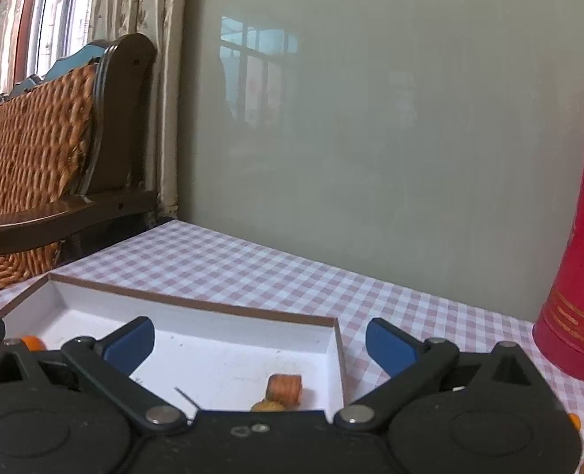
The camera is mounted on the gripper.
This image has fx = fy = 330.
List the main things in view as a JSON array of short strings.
["chair", "checked cloth", "white box with brown rim", "gripper with blue pads", "red object", "small orange objects", "pale glossy wall panel"]
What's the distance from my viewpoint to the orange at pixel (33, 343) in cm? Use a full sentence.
The distance from the camera to the orange at pixel (33, 343) is 21.2 cm.
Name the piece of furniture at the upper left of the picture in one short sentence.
It is a chair.
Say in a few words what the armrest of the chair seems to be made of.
Dark brown wood
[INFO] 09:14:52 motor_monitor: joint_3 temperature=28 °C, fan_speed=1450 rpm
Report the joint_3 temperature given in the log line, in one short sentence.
The joint_3 temperature is 28 °C.
